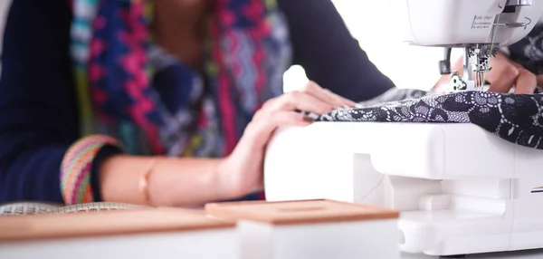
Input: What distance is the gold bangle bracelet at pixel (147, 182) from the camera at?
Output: Close to 1.52 m.
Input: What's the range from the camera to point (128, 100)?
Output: 1.79 m or so.
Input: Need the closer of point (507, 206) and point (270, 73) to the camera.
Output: Going with point (507, 206).
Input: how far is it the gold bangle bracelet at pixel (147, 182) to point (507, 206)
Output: Best guess: 0.54 m.
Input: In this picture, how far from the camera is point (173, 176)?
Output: Depth: 1.51 m.
